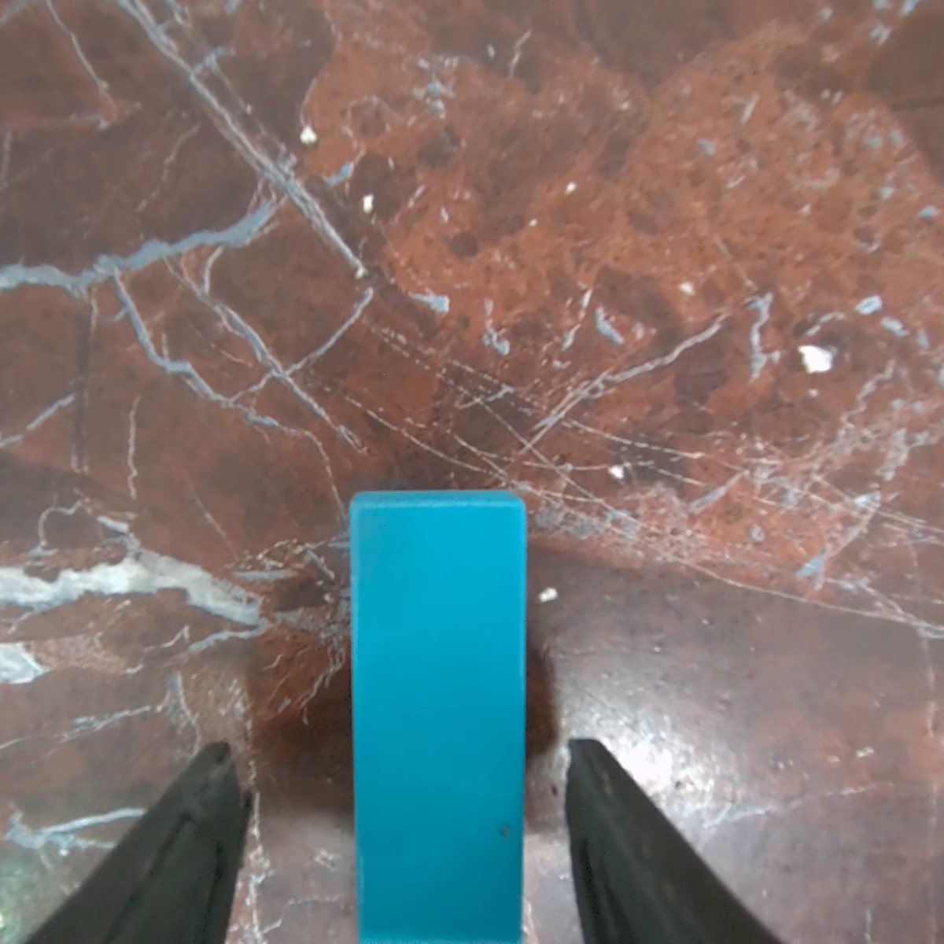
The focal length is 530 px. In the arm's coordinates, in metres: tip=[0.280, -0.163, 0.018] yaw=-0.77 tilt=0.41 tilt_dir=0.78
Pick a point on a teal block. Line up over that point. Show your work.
Teal block: at (437, 720)
Where the gripper would land: (398, 769)
Gap right in the image ≈ 0.006 m
Gap up in the image ≈ 0.011 m
Image right, in the arm's axes = (cos(yaw), sin(yaw)) = (cos(-0.77), sin(-0.77)) = (0.718, -0.696)
Image up, in the arm's axes = (-sin(yaw), cos(yaw)) = (0.696, 0.718)
Move = gap right × image right + gap up × image up = 0.006 × (0.718, -0.696) + 0.011 × (0.696, 0.718) = (0.012, 0.004) m
New position = tip + move = (0.280, -0.163) + (0.012, 0.004) = (0.292, -0.159) m
Length of the move = √(0.012² + 0.004²) = 0.013 m
Lined up to begin with (within 0.02 m)? 0.013 < 0.02, so yes
